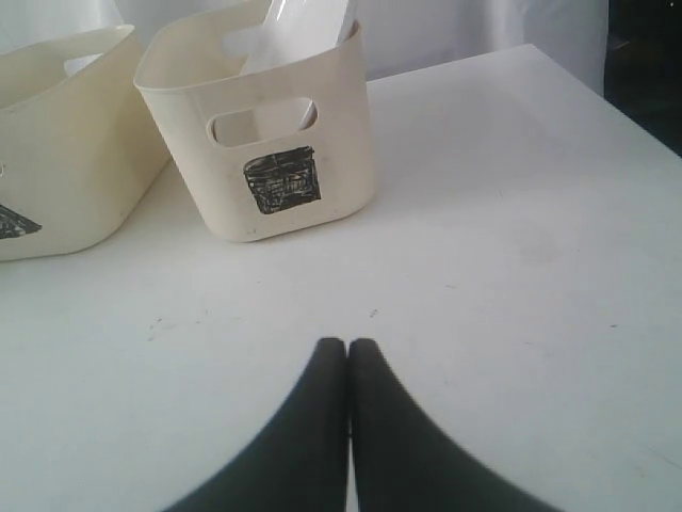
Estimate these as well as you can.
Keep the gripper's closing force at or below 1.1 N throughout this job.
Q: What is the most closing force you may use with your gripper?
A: I may use a closing force of at most 1.1 N.
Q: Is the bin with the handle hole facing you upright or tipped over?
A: Upright
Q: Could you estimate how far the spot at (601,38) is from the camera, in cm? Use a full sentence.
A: Looking through the camera, the spot at (601,38) is about 73.0 cm away.
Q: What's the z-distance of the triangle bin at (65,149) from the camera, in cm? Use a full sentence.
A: The distance between the camera and the triangle bin at (65,149) comes out to 44.5 cm.
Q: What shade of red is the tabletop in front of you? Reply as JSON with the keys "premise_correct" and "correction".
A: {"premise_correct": false, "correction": "The tabletop is white, not red."}
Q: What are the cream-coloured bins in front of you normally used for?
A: Storing and carrying things
